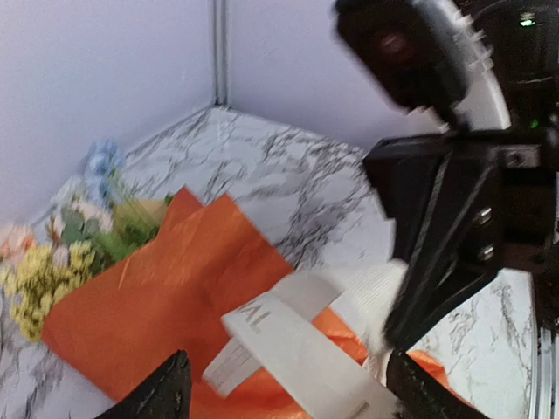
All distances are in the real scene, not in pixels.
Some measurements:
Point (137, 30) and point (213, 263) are forty-six centimetres apart.
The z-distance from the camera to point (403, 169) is twelve centimetres.
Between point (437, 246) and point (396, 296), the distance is two centimetres.
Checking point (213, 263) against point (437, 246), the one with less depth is point (437, 246).
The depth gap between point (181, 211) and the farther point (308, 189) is sixteen centimetres.
